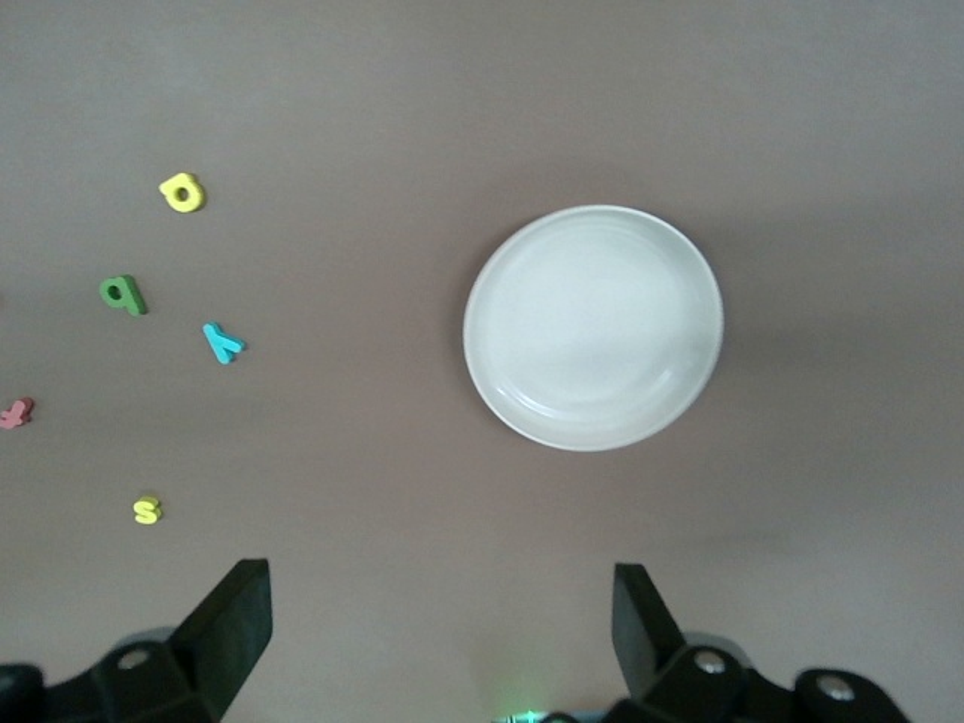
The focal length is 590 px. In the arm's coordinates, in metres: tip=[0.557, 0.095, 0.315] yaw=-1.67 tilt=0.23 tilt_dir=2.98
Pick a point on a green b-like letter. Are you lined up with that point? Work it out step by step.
Green b-like letter: pixel (118, 289)
Going straight down, the gripper lands at: (471, 311)
Offset right in the image ~ -0.283 m
Offset up in the image ~ 0.017 m
Image right, in the arm's axes = (cos(yaw), sin(yaw)) = (cos(-1.67), sin(-1.67)) = (-0.099, -0.995)
Image up, in the arm's axes = (-sin(yaw), cos(yaw)) = (0.995, -0.099)
Move = offset right * image right + offset up * image up = -0.283 * (-0.099, -0.995) + 0.017 * (0.995, -0.099) = (0.045, 0.280) m
Target = tip + move = (0.557, 0.095) + (0.045, 0.280) = (0.602, 0.375) m
Length of the move = sqrt(0.045**2 + 0.280**2) = 0.284 m
Lined up (within 0.02 m)? 0.284 >= 0.02, so no
